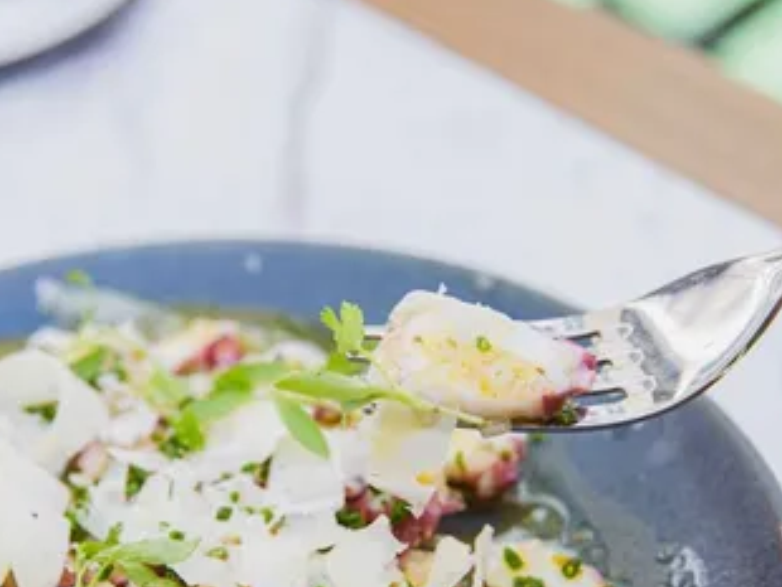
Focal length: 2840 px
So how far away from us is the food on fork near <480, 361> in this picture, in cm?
65.5 cm
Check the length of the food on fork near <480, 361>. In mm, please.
49 mm
